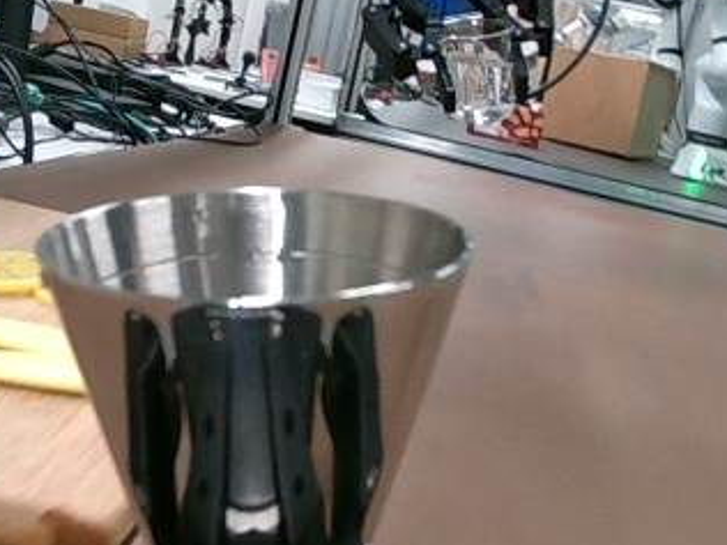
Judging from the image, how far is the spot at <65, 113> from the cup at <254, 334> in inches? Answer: Approx. 41.7 inches
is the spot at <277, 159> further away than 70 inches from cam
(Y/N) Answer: N
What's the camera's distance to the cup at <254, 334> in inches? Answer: Approx. 3.4 inches
